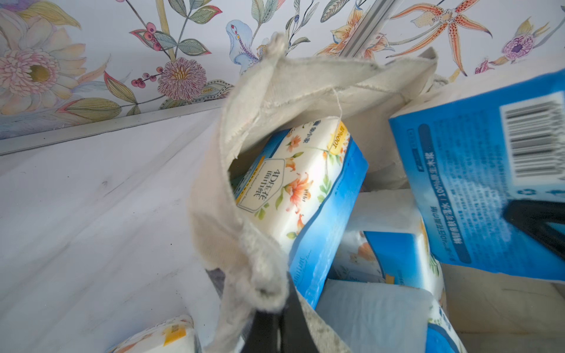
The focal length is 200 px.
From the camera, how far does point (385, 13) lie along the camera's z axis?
0.492 metres

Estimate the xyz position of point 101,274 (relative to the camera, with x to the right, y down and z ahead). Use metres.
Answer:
(-0.214, 0.115, 0.237)

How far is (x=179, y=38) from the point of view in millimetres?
304

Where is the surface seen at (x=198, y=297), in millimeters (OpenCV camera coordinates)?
(-109, 158, 266)

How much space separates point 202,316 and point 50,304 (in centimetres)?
15.9

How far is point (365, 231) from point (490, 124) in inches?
4.19

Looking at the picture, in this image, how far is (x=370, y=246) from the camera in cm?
17.6

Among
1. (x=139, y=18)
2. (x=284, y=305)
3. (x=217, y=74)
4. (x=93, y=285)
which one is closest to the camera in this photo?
(x=284, y=305)

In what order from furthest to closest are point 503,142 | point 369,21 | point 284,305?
point 369,21 → point 503,142 → point 284,305

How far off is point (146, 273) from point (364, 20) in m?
0.681

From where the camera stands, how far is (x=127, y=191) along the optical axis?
28.4 cm

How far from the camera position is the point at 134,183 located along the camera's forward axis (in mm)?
292

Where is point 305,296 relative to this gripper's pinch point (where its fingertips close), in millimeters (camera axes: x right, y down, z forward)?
(16, 22, 28)

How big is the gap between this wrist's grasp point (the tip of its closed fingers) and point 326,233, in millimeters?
51

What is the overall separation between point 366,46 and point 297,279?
2.053 feet

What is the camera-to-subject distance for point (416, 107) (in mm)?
143

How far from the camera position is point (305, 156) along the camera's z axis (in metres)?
0.137

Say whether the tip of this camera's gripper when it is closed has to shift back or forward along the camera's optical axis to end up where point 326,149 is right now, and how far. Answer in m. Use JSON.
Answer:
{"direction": "forward", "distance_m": 0.044}

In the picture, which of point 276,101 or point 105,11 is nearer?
point 276,101

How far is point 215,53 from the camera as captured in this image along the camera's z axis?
361 mm

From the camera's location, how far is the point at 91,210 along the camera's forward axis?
0.259 m

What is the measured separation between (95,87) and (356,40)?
592 millimetres

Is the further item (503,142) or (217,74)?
(217,74)

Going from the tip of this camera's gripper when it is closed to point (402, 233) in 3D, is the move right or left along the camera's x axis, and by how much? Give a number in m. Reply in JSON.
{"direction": "right", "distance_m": 0.098}

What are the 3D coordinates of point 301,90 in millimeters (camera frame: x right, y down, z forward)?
(13, -47, 123)

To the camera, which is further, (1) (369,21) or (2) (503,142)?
(1) (369,21)

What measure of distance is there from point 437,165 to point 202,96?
0.414 m
